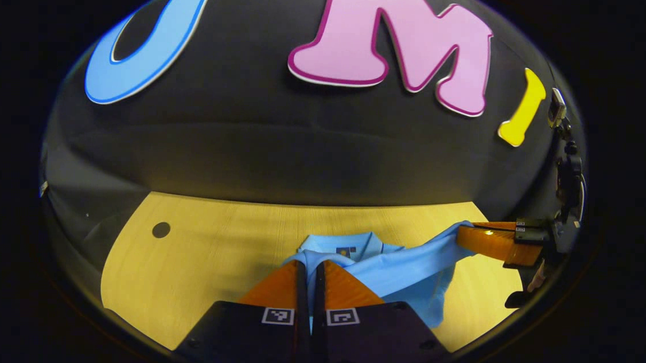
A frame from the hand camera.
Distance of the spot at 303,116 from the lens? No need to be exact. 22 cm.
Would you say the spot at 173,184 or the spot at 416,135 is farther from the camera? The spot at 173,184.
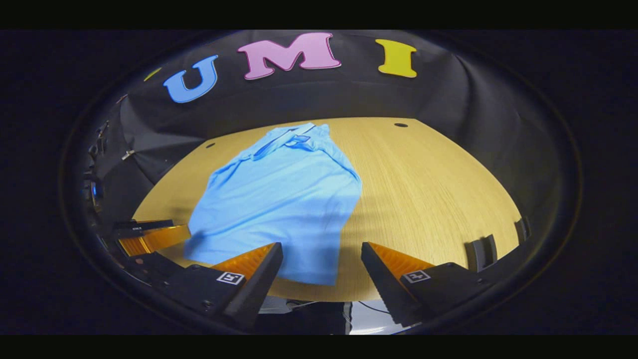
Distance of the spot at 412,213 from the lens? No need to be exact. 20 cm.
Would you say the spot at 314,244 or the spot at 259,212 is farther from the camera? The spot at 259,212.
